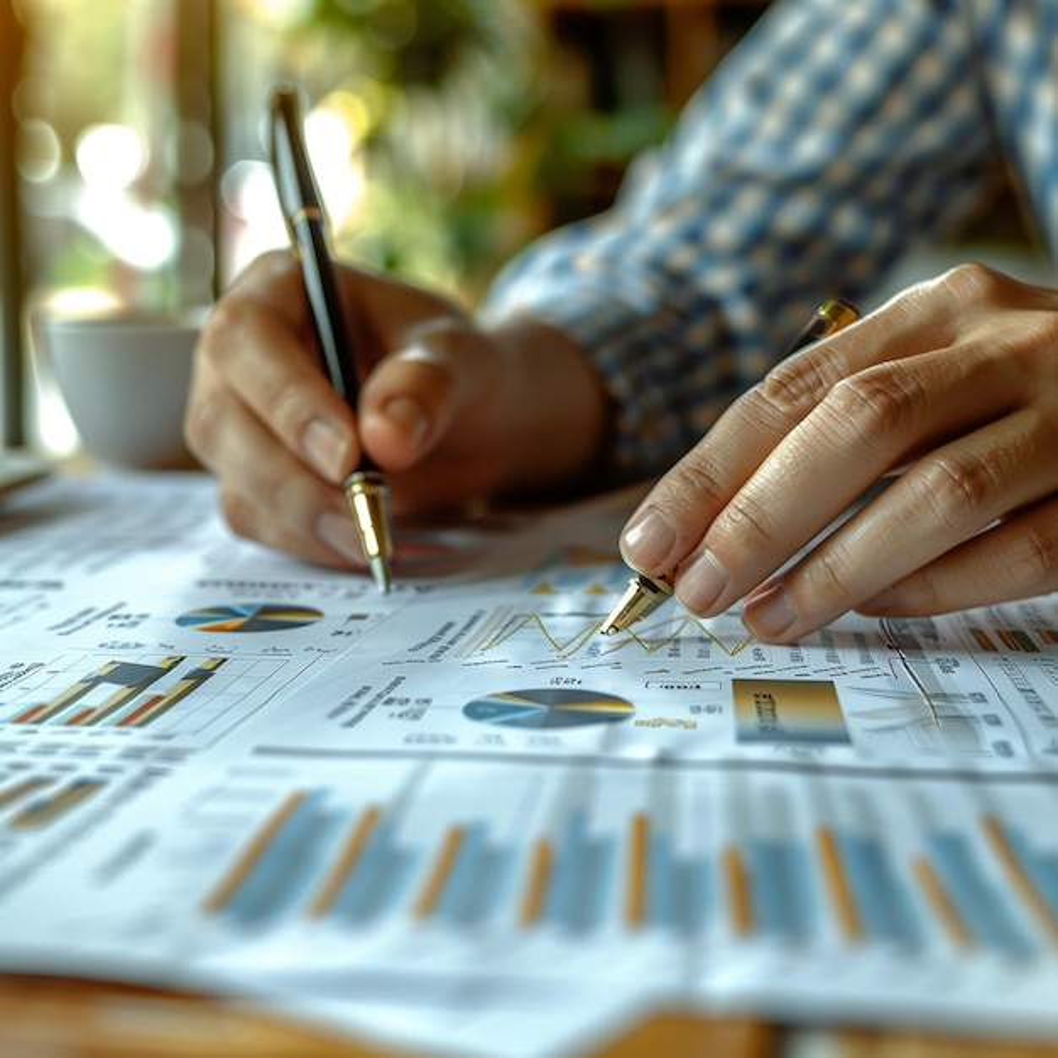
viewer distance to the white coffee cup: 0.671 meters
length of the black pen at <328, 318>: 0.152 meters
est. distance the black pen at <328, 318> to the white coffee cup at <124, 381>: 0.148 meters
